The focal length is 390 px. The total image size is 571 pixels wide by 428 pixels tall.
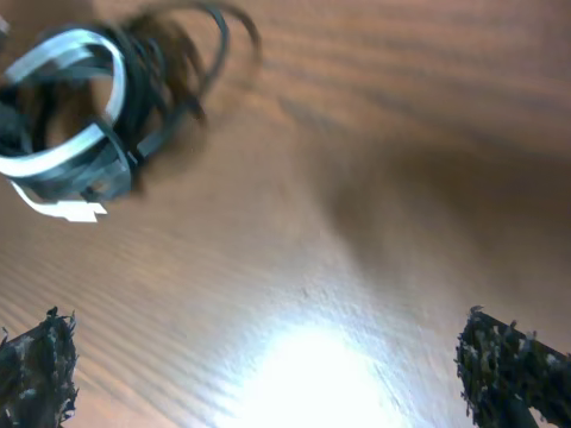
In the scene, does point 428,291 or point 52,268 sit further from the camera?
point 52,268

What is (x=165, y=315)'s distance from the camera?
0.713 feet

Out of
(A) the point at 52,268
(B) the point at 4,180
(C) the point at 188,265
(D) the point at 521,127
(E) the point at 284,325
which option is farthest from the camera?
(B) the point at 4,180

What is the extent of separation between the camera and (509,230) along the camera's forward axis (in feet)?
0.540

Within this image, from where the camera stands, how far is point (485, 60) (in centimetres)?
17.4

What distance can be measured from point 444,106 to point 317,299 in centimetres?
10.6

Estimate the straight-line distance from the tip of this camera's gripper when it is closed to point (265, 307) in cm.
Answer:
10.4

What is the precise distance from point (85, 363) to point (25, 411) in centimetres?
17.9

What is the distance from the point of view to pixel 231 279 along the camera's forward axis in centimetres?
20.5

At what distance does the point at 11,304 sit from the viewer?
0.263 meters

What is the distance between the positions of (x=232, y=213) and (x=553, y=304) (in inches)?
5.81

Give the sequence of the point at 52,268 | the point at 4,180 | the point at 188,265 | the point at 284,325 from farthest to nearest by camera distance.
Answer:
the point at 4,180 > the point at 52,268 > the point at 188,265 > the point at 284,325

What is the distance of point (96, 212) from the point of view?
240 mm

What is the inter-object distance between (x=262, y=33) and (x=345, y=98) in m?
0.063

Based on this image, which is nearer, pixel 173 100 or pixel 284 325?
pixel 284 325

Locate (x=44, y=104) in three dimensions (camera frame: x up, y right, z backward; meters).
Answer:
(0.080, -0.175, -0.266)

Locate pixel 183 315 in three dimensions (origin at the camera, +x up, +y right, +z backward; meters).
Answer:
(-0.057, -0.057, -0.213)

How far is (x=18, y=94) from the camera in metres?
0.241

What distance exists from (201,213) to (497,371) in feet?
0.545

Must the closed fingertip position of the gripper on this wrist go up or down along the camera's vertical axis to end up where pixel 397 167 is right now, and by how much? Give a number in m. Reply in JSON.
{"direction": "up", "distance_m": 0.056}

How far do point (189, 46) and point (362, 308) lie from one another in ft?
0.587

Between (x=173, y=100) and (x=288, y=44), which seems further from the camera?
(x=173, y=100)

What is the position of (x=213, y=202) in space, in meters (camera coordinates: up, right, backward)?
(0.006, -0.040, -0.214)

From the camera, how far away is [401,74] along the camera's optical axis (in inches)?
7.29

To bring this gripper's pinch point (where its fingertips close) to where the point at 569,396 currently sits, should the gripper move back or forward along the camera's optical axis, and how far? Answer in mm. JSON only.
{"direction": "back", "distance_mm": 29}

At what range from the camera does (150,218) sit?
0.745 feet

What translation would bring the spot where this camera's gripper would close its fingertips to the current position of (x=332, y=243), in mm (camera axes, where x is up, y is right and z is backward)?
(20, 29, -94)
